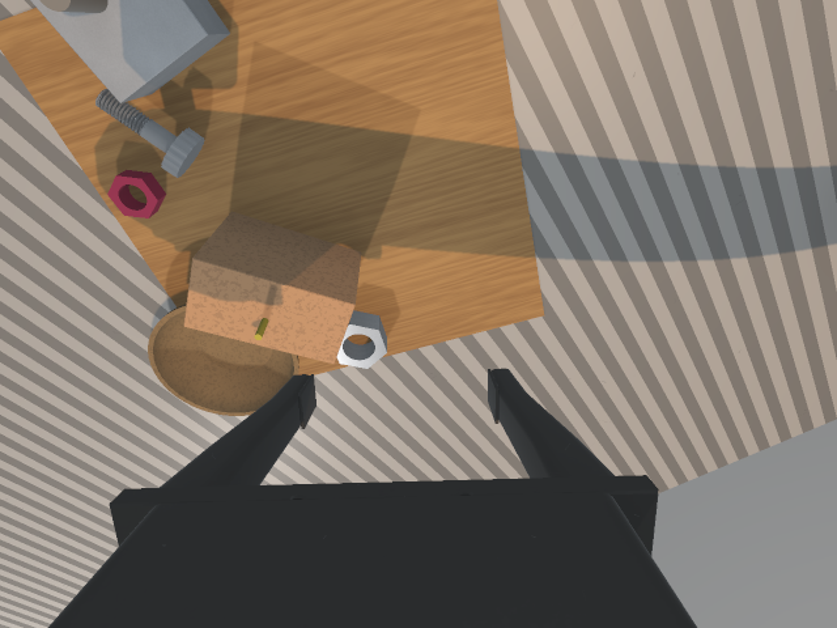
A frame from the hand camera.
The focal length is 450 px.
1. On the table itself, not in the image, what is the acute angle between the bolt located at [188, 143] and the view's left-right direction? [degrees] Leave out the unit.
40
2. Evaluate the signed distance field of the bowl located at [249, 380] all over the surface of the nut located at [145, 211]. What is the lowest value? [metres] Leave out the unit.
0.06
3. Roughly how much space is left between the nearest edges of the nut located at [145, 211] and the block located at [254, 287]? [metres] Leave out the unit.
0.04
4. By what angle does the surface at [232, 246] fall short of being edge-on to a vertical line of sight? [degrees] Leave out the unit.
0
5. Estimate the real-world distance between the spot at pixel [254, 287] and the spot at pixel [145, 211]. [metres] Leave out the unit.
0.10
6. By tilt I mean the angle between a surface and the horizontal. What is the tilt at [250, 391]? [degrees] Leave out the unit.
45
